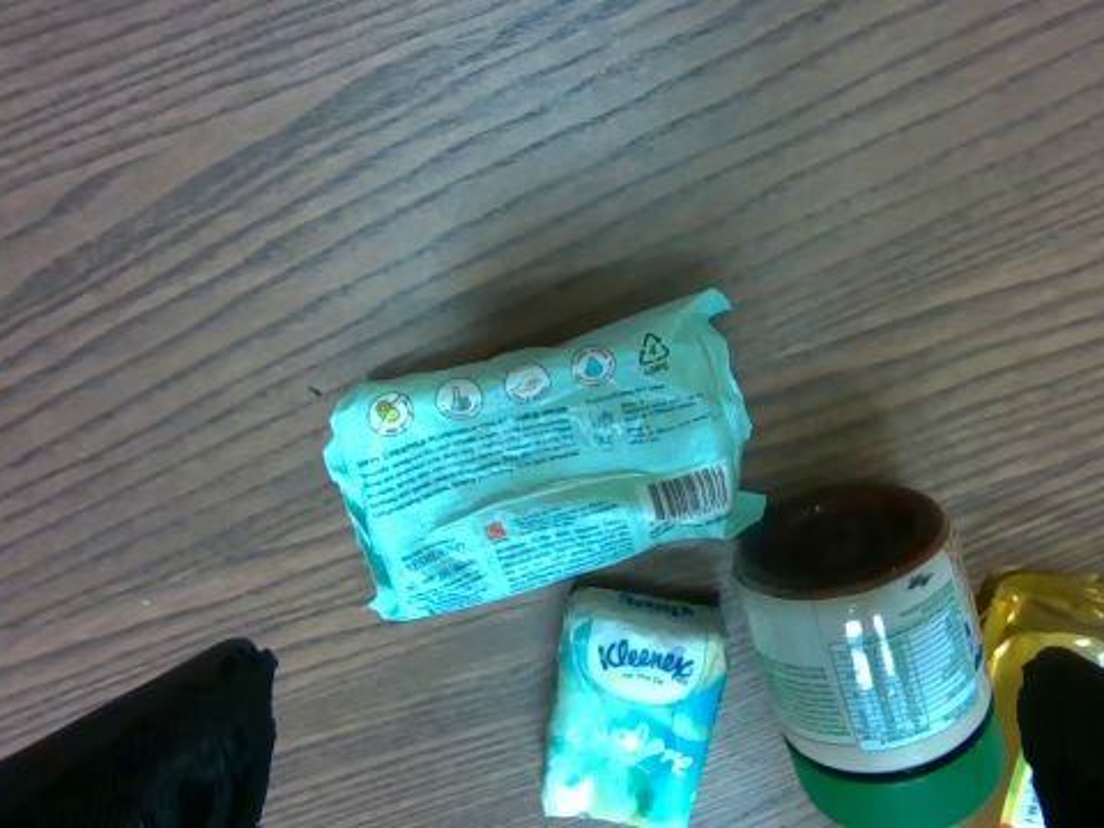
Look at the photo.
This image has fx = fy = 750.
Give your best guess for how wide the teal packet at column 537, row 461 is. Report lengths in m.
0.071 m
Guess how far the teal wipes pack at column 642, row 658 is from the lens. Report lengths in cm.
23.1 cm
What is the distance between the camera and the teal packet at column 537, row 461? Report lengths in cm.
21.6 cm
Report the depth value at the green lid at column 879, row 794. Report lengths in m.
0.208 m
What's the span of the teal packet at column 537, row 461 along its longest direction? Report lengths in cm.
12.0 cm
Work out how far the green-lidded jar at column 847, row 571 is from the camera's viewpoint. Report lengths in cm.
20.1 cm
